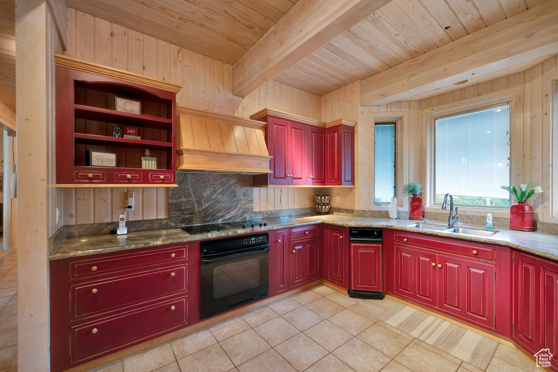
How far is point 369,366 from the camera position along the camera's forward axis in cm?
174

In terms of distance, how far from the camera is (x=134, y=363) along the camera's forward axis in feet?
5.91

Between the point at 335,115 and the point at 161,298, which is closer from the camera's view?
the point at 161,298

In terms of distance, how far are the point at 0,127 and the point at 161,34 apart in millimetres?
3911

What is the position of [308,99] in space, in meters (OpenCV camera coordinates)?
(0.49, -1.45, 3.92)

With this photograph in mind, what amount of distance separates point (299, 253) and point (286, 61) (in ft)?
7.22

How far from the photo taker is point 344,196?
3695 millimetres

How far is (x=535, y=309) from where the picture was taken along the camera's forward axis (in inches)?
69.7

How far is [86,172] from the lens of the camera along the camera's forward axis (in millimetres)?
1855

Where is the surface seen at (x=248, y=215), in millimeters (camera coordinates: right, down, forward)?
(-415, 393, 3141)

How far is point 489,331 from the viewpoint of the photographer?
209cm

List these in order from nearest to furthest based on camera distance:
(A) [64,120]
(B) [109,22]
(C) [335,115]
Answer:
(A) [64,120], (B) [109,22], (C) [335,115]

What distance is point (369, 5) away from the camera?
1.60m

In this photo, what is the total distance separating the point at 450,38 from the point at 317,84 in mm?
1660

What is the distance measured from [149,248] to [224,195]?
1138 mm

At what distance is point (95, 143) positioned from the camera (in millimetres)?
2111

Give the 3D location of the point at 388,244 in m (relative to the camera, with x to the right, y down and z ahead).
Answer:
(1.30, 0.69, 2.78)

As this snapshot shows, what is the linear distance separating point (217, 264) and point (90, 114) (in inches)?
68.0

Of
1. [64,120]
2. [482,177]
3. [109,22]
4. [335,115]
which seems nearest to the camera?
[64,120]

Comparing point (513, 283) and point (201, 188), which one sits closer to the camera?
point (513, 283)

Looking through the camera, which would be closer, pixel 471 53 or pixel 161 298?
pixel 161 298

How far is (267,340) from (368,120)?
3081 millimetres

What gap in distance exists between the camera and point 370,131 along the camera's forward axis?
3.49 m
